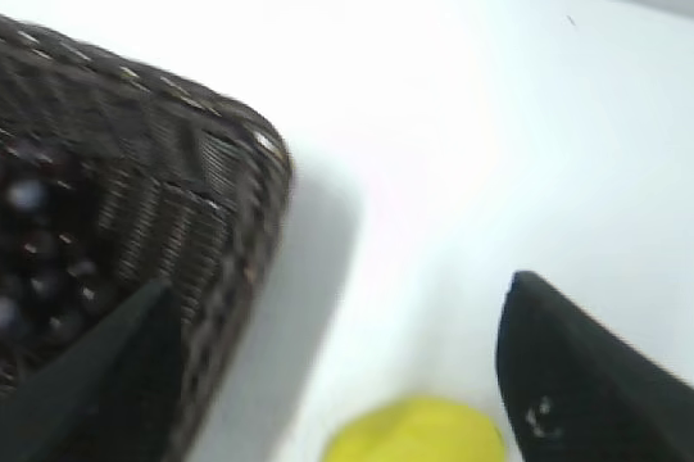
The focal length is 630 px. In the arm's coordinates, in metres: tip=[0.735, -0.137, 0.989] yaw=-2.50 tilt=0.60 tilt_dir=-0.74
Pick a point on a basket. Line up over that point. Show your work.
Basket: pixel (211, 188)
Where the gripper would land: (384, 310)
Error right in the image ≈ -0.085 m
Error up in the image ≈ 0.061 m
Image right, in the arm's axes = (cos(yaw), sin(yaw)) = (cos(-2.50), sin(-2.50)) = (-0.801, -0.598)
Image up, in the arm's axes = (-sin(yaw), cos(yaw)) = (0.598, -0.801)
Move = error right × image right + error up × image up = -0.085 × (-0.801, -0.598) + 0.061 × (0.598, -0.801) = (0.105, 0.002) m
Goal = tip + move = (0.735, -0.137) + (0.105, 0.002) = (0.840, -0.135) m
Distance to move = √(0.105² + 0.002²) = 0.105 m
Already lined up (within 0.02 m)? 0.105 ≥ 0.02, so no
